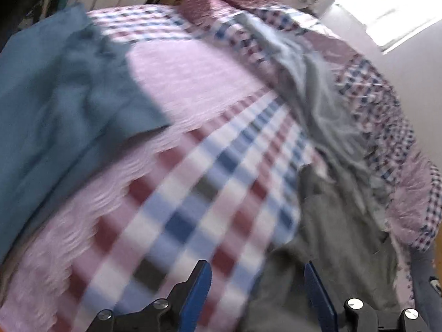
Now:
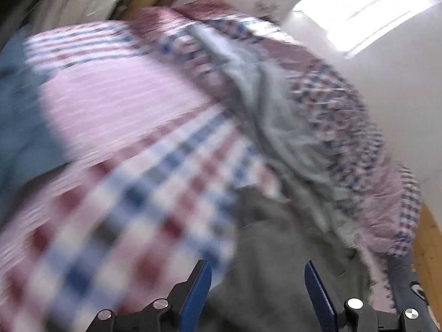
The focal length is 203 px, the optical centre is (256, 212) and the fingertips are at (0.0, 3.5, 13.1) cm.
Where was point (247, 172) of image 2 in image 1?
[302, 154]
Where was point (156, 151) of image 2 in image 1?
[233, 126]
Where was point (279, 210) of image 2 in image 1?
[329, 189]
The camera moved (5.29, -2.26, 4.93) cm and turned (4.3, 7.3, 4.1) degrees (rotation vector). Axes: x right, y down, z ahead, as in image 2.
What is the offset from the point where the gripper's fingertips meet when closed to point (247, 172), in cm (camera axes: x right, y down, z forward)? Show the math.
Same point in image 1: (302, 154)
Lens distortion: too large to triangulate
Estimated depth ≈ 37.4 cm
Right of the camera = (x - centre x) × depth / focal length = (247 - 256) × 37.4 / 203 = -1.7 cm
Down from the camera = (y - centre y) × depth / focal length = (172 - 212) × 37.4 / 203 = -7.4 cm
Offset = (right, down, depth) - fingertips = (-1.7, -7.4, 37.4) - (0.0, 3.5, 13.1) = (-1.7, -10.9, 24.3) cm
Would the fingertips close on that exact spot? no
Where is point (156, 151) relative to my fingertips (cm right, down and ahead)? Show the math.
Same point in image 1: (233, 126)
Lens distortion: too large to triangulate
Estimated depth ≈ 23.5 cm
Right of the camera ≈ -13.1 cm
Down from the camera ≈ -8.1 cm
Offset = (right, down, depth) - fingertips = (-13.1, -8.1, 23.5) - (0.0, 3.5, 13.1) = (-13.1, -11.6, 10.4) cm
Would the fingertips close on that exact spot? no
